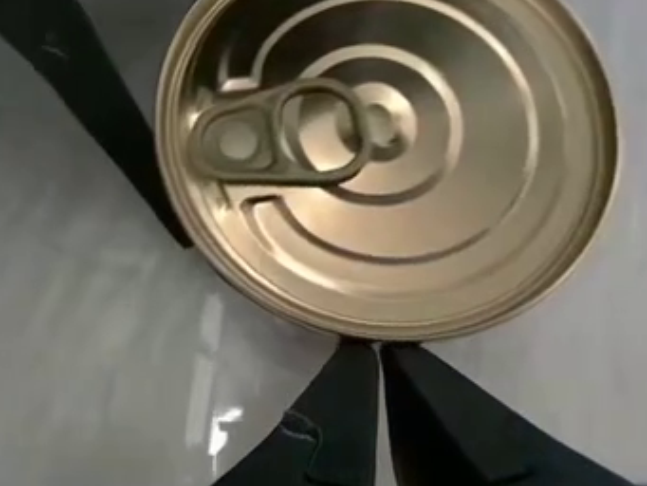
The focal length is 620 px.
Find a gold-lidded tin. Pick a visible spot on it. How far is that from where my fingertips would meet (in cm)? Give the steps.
Where the fingertips would meet: pixel (400, 371), depth ≈ 10.9 cm
Gold-lidded tin: pixel (389, 145), depth ≈ 11.6 cm
Ahead = object depth - fingertip depth = 11.6 - 10.9 = 0.7 cm
Right of the fingertips ≈ -0.1 cm
Down from the fingertips ≈ -4.1 cm
Straight-line distance = sqrt(ahead^2 + right^2 + down^2) = sqrt(0.7^2 + (-0.1)^2 + (-4.1)^2) = 4.2 cm
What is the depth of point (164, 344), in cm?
14.3
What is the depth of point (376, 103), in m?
0.12
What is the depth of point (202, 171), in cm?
10.9
